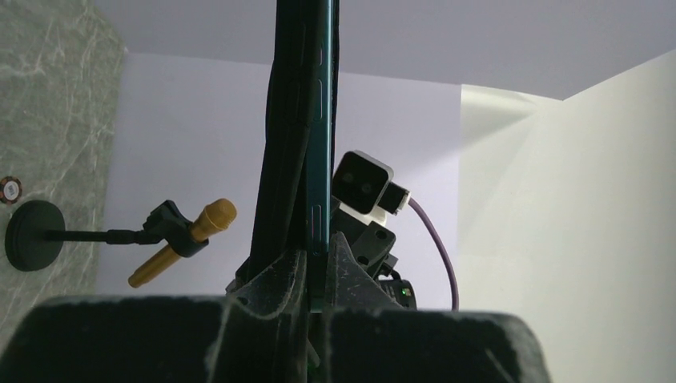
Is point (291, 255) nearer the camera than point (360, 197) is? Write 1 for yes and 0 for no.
1
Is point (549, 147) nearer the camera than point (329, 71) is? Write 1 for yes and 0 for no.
0
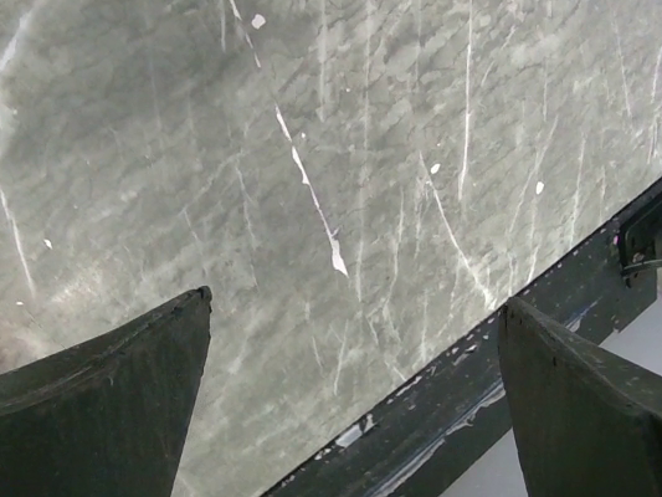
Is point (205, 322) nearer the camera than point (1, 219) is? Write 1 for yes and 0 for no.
1
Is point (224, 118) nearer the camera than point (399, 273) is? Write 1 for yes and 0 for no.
1
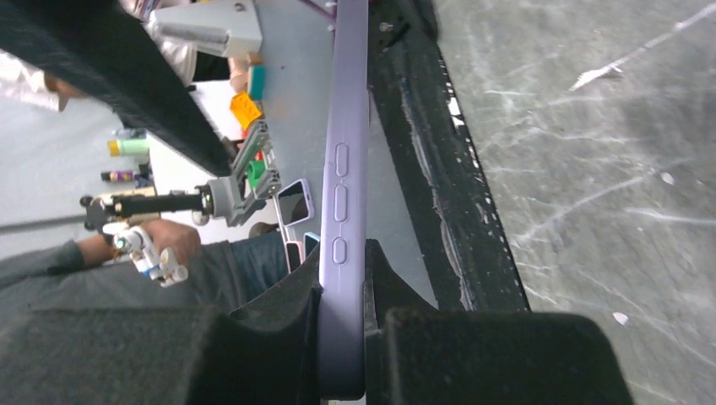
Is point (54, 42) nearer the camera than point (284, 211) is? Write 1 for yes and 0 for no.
1
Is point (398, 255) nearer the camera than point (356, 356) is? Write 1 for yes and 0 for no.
0
